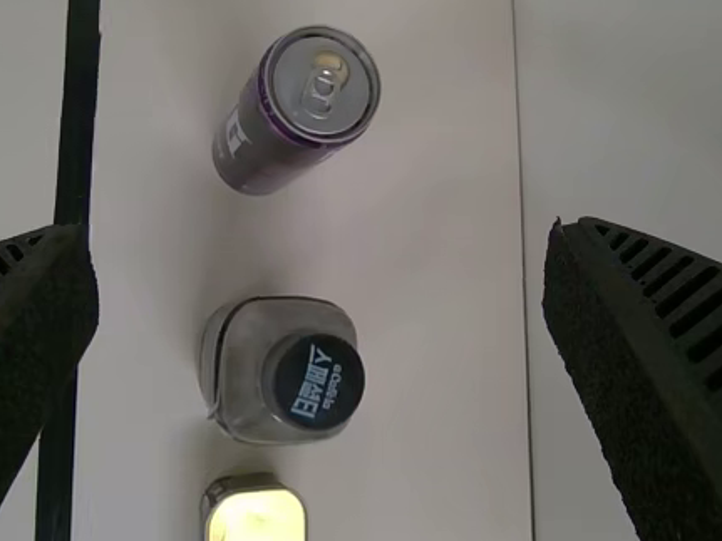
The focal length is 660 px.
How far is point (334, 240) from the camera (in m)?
0.44
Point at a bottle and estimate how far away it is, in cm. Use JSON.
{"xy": [283, 377], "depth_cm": 25.6}
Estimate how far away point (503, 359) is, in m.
0.48
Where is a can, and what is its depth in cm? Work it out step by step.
Position in the image: (309, 97)
Opposite edges: (261, 62), (322, 158)
Apparent size = √((322 − 261)² + (158 − 62)²) = 114 px
Physical size ≈ 5.1 cm
Distance from the camera = focal length × physical size / apparent size = 660 × 5.1 / 114 = 29.5 cm
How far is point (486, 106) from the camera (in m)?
0.50
